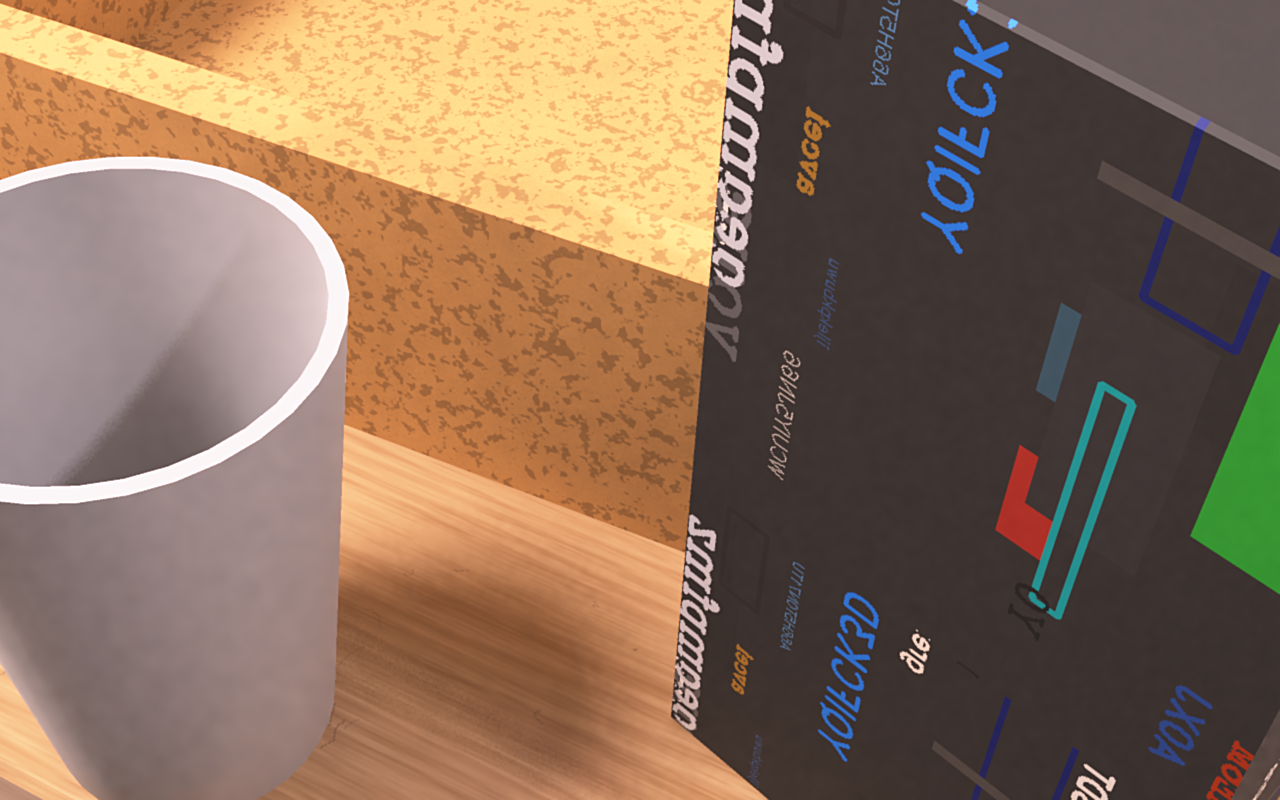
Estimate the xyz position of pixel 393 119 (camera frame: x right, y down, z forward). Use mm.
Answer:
(-65, -74, 452)

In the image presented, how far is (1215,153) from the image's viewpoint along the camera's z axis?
6.84 inches

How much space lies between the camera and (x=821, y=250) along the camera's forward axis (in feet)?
0.742

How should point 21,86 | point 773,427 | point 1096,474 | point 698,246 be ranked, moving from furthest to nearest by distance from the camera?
point 21,86, point 698,246, point 773,427, point 1096,474

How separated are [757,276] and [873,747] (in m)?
0.088

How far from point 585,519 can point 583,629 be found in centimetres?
2.9

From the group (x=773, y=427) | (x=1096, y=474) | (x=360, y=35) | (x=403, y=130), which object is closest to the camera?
(x=1096, y=474)

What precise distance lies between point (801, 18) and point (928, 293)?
0.038m

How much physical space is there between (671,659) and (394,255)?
0.316 ft

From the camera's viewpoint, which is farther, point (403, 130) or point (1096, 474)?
point (403, 130)

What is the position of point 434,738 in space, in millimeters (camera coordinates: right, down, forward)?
(-39, 64, 324)

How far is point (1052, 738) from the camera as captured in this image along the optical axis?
0.244 meters

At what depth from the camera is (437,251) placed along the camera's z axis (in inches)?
12.93

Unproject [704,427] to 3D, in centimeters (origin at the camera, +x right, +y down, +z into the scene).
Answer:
(1.0, 0.4, 26.8)

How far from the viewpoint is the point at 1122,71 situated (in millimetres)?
179

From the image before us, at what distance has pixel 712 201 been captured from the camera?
1.422 feet

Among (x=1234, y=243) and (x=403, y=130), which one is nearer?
(x=1234, y=243)

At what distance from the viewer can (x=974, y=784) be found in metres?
0.264

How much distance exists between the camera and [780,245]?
232 mm

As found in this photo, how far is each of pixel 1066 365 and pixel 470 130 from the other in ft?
0.892

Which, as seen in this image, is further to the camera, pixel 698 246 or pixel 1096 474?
pixel 698 246

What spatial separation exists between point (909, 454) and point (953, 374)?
0.019 meters

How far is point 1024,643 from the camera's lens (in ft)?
0.779
